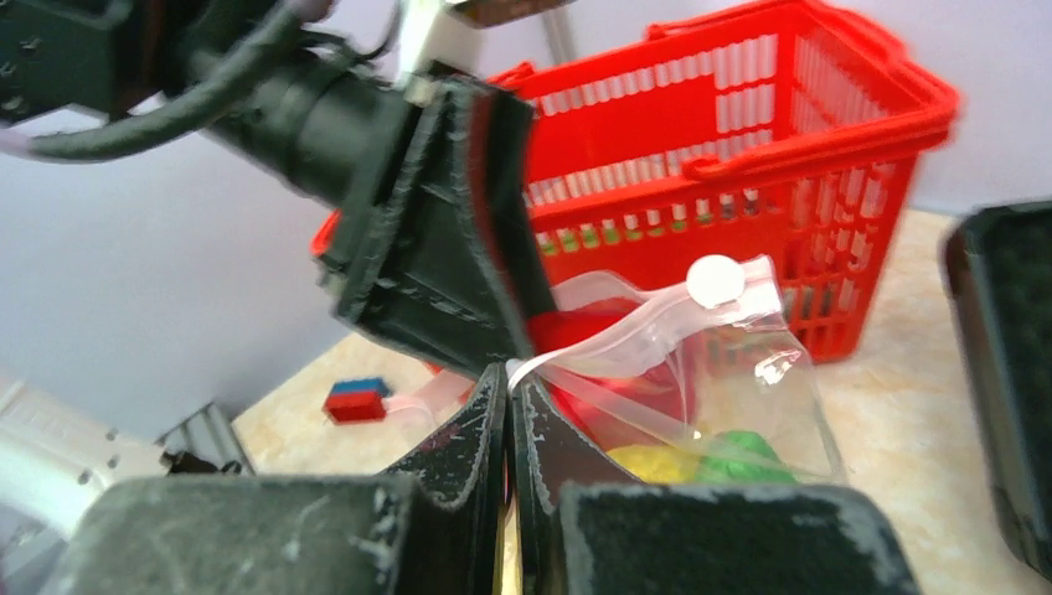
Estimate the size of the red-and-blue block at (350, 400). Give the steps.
True size ≈ 6.7 cm
Opposite edges: (325, 403), (383, 398)
Size in pixels = √((383 − 325)² + (403 − 398)²) = 58 px
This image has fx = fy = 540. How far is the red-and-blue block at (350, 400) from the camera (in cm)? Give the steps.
Depth = focal length × true size / size in pixels = 540 × 6.7 / 58 = 62.4 cm
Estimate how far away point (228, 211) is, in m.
0.660
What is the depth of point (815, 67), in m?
0.497
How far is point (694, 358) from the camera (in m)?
0.150
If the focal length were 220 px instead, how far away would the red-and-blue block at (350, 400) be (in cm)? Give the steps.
Depth = focal length × true size / size in pixels = 220 × 6.7 / 58 = 25.4 cm
